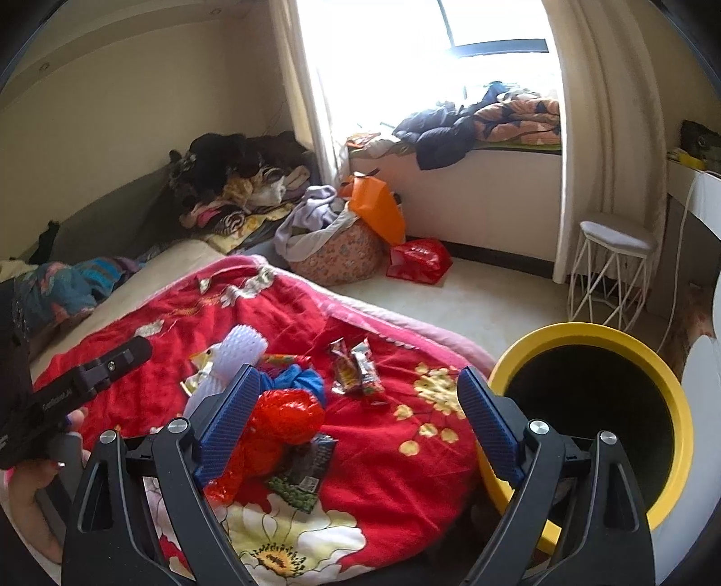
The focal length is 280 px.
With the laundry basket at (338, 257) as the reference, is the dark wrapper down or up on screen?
down

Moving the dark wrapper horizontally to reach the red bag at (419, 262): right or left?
right

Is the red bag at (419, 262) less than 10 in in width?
no

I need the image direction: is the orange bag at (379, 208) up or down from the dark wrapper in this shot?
up

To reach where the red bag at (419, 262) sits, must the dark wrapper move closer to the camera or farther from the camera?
farther

